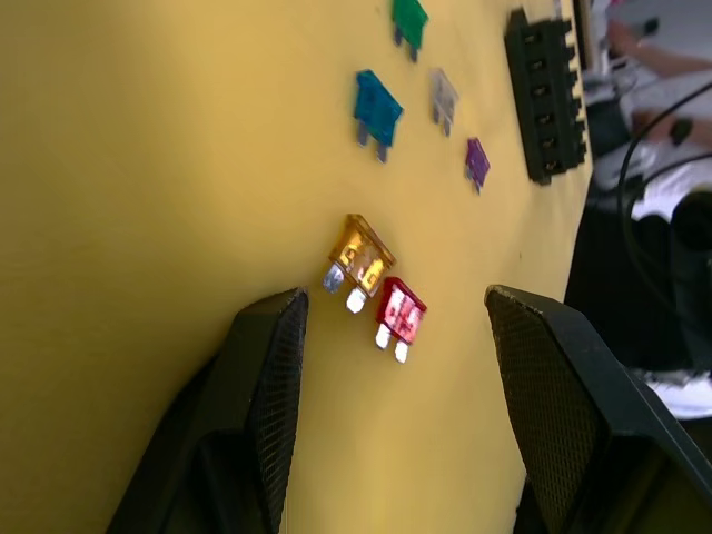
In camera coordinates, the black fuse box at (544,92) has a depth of 252 mm.
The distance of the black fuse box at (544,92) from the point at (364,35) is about 170 mm.
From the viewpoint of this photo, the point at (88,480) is 60 mm away.
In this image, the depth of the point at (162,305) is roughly 69 mm.
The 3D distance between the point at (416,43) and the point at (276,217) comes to 98 mm.
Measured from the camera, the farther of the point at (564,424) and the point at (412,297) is the point at (412,297).
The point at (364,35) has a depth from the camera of 126 mm.
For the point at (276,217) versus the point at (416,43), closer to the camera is the point at (276,217).
